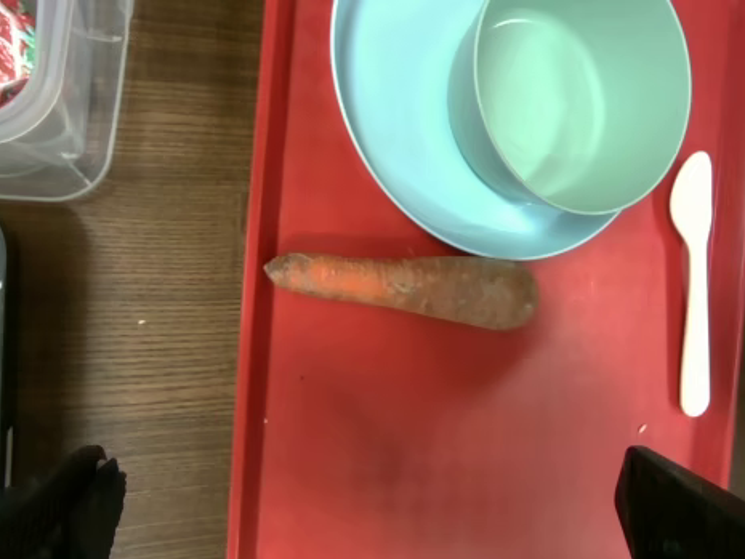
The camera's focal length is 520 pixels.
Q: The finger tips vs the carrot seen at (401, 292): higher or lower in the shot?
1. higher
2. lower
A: 2
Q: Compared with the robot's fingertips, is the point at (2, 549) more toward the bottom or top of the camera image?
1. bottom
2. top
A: 1
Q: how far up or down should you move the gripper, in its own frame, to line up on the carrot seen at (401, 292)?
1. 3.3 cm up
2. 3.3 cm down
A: 2
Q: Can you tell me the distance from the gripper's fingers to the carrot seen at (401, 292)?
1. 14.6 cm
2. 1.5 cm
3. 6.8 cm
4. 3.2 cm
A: 1
